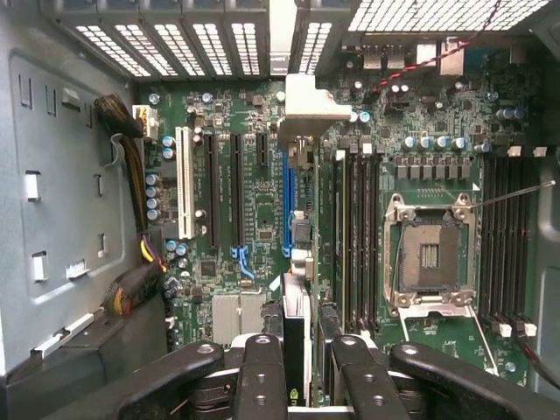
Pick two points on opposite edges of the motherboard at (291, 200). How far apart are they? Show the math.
Actual size: about 31.9 cm
Edge pixels: (146, 189), (534, 221)
Size in the image = sqrt((534 - 146)^2 + (221 - 189)^2) = 389 px
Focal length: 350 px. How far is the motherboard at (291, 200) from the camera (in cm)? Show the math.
Depth = focal length * actual size / size in the image = 350 * 31.9 / 389 = 28.7 cm
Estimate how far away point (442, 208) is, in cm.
27.4
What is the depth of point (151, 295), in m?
0.25
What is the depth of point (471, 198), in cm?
28.2
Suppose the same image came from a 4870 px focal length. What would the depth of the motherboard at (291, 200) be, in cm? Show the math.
Depth = focal length * actual size / size in the image = 4870 * 31.9 / 389 = 399.4 cm
